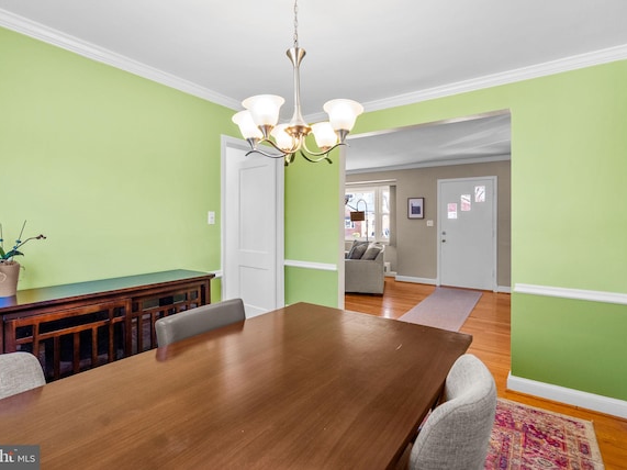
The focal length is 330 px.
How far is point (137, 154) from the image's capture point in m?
2.45

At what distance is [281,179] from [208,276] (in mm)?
1470

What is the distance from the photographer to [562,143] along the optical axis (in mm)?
2300

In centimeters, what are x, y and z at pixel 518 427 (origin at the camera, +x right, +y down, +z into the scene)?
(126, 118, 200)

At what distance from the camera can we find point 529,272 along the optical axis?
243 centimetres

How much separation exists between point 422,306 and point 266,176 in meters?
2.91

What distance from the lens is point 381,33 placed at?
1977 mm

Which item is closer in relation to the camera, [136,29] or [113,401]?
[113,401]

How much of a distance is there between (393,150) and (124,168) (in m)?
4.04

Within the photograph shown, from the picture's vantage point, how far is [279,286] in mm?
3519

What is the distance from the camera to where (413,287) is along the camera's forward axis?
6.14 m

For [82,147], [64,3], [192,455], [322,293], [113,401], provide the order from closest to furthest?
[192,455], [113,401], [64,3], [82,147], [322,293]

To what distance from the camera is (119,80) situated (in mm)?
2345

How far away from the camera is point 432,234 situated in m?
6.33

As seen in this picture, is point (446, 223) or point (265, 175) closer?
point (265, 175)

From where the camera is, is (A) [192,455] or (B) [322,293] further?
(B) [322,293]

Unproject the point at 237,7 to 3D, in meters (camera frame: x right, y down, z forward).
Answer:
(-0.40, -1.21, 1.74)

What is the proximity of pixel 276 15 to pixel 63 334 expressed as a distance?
204 cm

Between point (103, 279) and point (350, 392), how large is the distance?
2.02 metres

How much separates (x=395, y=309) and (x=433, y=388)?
376 cm

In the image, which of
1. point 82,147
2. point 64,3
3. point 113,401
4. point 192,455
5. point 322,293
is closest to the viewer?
point 192,455

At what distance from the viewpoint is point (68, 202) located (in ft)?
6.91

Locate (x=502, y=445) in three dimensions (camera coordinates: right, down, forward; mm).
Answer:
(1066, 1187, 1843)
